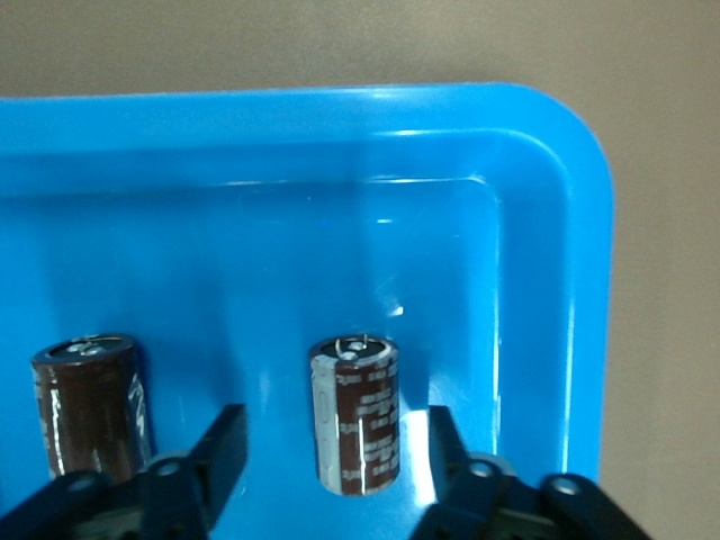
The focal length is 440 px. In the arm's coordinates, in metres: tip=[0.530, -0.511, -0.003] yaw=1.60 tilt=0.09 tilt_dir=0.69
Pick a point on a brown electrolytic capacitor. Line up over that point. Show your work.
Brown electrolytic capacitor: pixel (88, 385)
Going straight down, the gripper lands at: (336, 439)
Error right in the picture ≈ -0.076 m
Error up in the picture ≈ 0.034 m
Picture right, in the arm's axes = (cos(yaw), sin(yaw)) = (cos(1.60), sin(1.60)) = (-0.029, 1.000)
Picture up, in the arm's axes = (-sin(yaw), cos(yaw)) = (-1.000, -0.029)
Move = error right × picture right + error up × picture up = -0.076 × (-0.029, 1.000) + 0.034 × (-1.000, -0.029) = (-0.032, -0.077) m
Goal = tip + move = (0.530, -0.511) + (-0.032, -0.077) = (0.498, -0.588) m
Length of the move = √((-0.032)² + (-0.077)²) = 0.083 m
Already lined up (within 0.02 m)? 0.083 ≥ 0.02, so no
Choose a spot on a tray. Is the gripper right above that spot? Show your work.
Tray: pixel (231, 230)
Going straight down, the gripper lands at: (336, 439)
Error right in the picture ≈ -0.035 m
Error up in the picture ≈ 0.080 m
Picture right, in the arm's axes = (cos(yaw), sin(yaw)) = (cos(1.60), sin(1.60)) = (-0.029, 1.000)
Picture up, in the arm's axes = (-sin(yaw), cos(yaw)) = (-1.000, -0.029)
Move = error right × picture right + error up × picture up = -0.035 × (-0.029, 1.000) + 0.080 × (-1.000, -0.029) = (-0.079, -0.037) m
Goal = tip + move = (0.530, -0.511) + (-0.079, -0.037) = (0.451, -0.548) m
Length of the move = √((-0.079)² + (-0.037)²) = 0.087 m
Lined up (within 0.02 m)? 0.087 ≥ 0.02, so no
